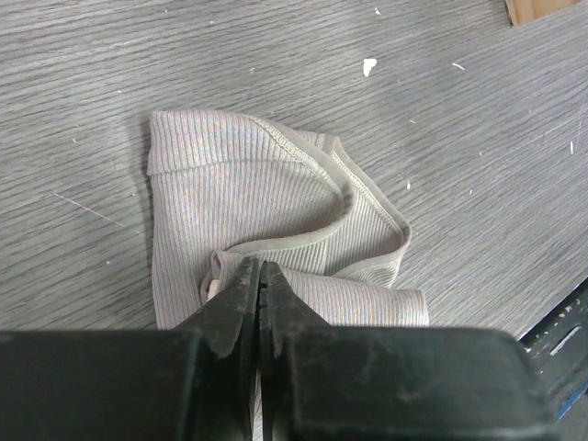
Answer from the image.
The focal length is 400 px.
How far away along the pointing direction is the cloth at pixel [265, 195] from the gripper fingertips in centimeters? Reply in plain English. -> That'd be 2.9 centimeters.
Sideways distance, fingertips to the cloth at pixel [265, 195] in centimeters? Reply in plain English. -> 0.3 centimeters right, roughly.
